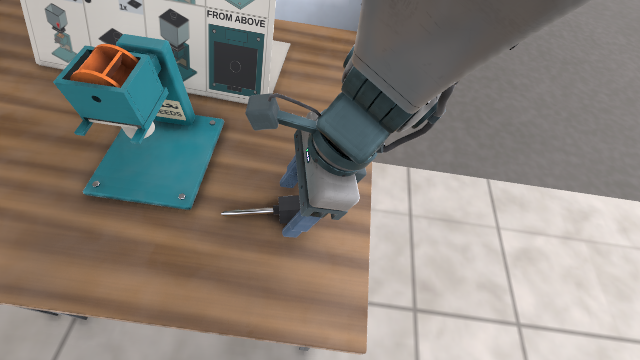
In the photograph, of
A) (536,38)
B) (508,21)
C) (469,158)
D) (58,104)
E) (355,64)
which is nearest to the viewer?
(508,21)

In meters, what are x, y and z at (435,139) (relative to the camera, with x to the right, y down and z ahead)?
(0.620, -0.218, 1.656)

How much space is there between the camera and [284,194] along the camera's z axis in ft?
1.510

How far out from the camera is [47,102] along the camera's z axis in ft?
1.681

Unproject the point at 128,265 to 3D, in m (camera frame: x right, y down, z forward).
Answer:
(-0.240, 0.107, 0.387)

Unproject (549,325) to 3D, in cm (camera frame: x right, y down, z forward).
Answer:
(88.8, 56.3, 119.3)

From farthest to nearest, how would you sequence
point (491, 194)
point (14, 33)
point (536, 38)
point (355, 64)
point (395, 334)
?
point (536, 38)
point (491, 194)
point (395, 334)
point (14, 33)
point (355, 64)

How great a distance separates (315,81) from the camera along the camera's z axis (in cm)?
59.9

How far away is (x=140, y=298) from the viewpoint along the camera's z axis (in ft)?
1.207

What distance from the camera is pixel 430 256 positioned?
51.13 inches

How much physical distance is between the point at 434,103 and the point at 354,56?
0.278ft

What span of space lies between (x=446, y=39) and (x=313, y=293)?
35.0 centimetres

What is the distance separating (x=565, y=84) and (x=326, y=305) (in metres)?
2.414

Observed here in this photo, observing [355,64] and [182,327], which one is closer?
[355,64]

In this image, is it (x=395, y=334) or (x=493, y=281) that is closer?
(x=395, y=334)

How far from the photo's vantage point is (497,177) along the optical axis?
5.105 feet

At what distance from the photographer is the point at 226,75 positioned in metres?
0.527

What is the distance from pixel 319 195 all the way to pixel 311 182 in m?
0.022

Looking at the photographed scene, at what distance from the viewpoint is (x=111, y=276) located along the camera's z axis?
378mm

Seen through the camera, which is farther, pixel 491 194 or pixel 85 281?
pixel 491 194

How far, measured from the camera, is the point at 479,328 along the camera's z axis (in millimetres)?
1164

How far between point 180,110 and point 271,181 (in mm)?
175

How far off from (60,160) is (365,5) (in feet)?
1.730
